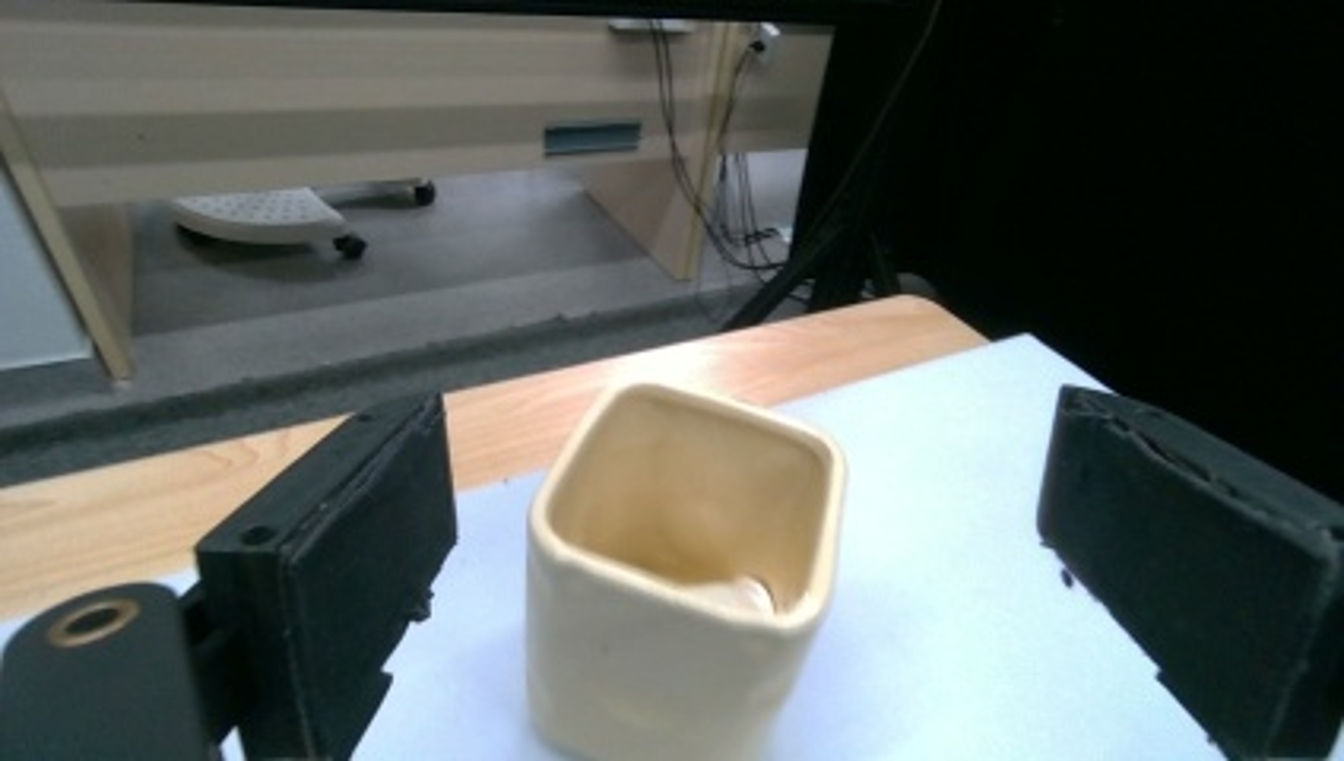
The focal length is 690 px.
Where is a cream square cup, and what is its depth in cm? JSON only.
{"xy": [683, 515], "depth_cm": 25.9}
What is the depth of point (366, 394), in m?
1.275
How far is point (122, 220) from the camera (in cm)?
149.3
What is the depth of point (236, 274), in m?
1.513
